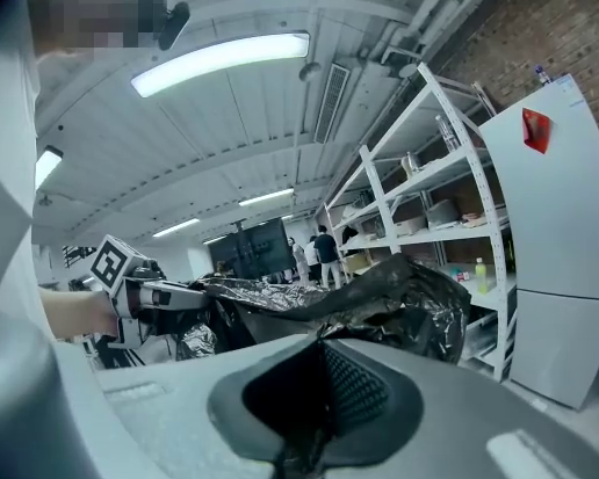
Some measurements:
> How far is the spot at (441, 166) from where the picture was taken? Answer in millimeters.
~829mm
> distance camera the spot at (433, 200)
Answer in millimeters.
~1639mm
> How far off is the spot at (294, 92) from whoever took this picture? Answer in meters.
~1.853m
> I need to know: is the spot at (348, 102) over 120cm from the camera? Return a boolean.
true
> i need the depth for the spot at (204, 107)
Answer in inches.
~66.6in
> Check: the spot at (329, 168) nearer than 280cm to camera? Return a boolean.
false
